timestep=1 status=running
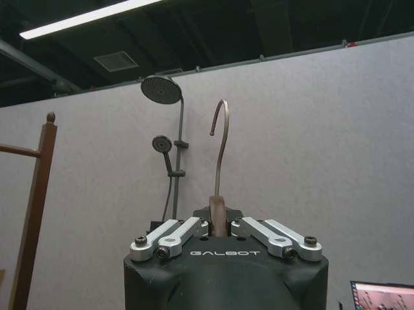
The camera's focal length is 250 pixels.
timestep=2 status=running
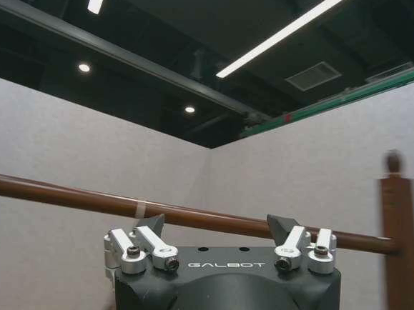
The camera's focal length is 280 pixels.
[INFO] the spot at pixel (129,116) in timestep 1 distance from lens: 1.90 m
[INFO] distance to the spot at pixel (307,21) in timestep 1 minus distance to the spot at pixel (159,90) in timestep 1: 2.25 m
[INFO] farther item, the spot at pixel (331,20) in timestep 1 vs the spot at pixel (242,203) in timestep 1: the spot at pixel (331,20) in timestep 1
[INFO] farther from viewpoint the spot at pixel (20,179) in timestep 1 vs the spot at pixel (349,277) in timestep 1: the spot at pixel (20,179) in timestep 1
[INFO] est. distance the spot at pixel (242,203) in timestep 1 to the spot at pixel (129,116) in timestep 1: 1.07 m
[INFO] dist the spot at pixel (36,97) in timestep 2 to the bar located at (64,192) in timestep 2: 1.93 m
